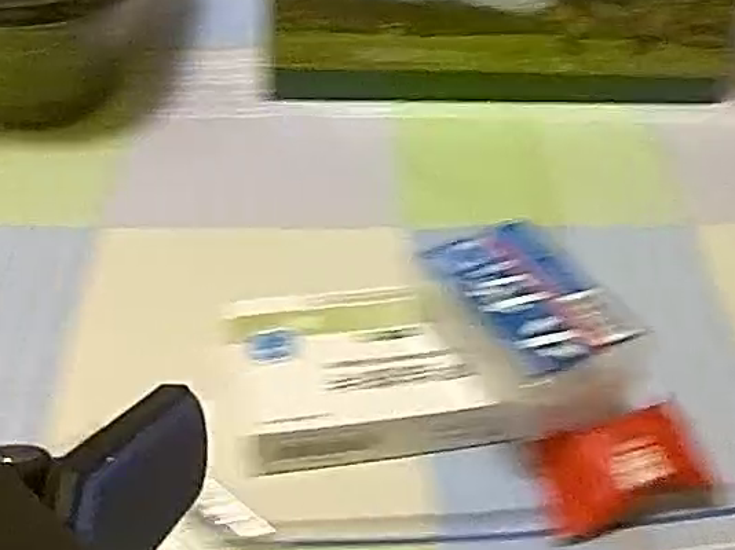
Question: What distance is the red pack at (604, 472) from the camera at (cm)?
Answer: The camera is 36.0 cm from the red pack at (604, 472).

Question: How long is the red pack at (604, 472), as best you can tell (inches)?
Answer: Around 2.3 in long.

